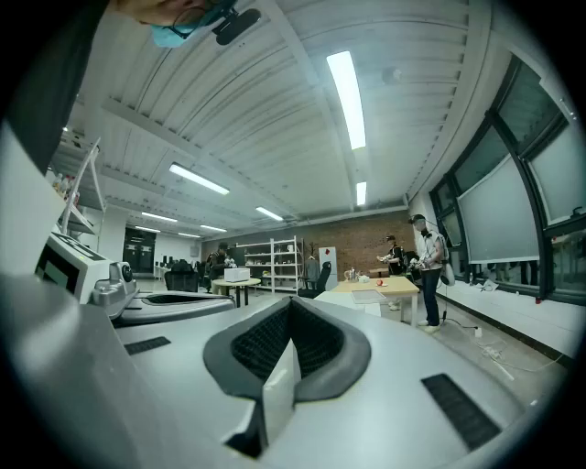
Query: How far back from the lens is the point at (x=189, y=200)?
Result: It's about 3.34 m away.
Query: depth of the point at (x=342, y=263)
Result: It's about 4.43 m away.
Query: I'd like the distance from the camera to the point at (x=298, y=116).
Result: Depth: 1.45 m.
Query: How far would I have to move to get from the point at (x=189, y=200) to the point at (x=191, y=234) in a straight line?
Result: 2.85 m or so.
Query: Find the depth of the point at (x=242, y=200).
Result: Somewhere near 3.78 m.
